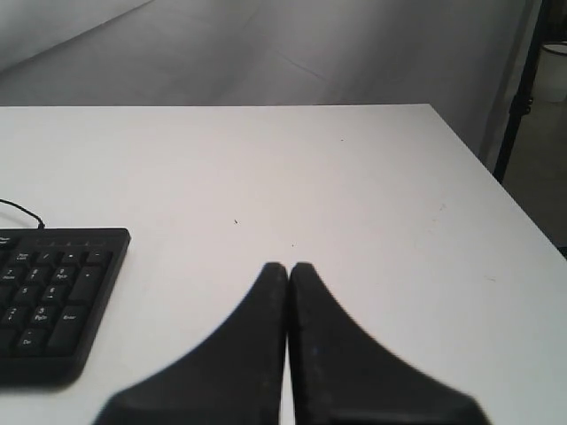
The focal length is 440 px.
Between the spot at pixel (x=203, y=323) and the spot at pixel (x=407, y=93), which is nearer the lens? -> Of the two, the spot at pixel (x=407, y=93) and the spot at pixel (x=203, y=323), the one nearest the camera is the spot at pixel (x=203, y=323).
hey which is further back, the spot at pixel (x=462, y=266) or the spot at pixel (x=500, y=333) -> Given the spot at pixel (x=462, y=266) and the spot at pixel (x=500, y=333), the farther one from the lens is the spot at pixel (x=462, y=266).
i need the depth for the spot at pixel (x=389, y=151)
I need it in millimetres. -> Along the camera's viewing axis, the spot at pixel (x=389, y=151) is 563 millimeters out.
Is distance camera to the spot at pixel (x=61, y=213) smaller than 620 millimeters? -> Yes
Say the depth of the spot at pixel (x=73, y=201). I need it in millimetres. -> The spot at pixel (x=73, y=201) sits 456 millimeters from the camera.
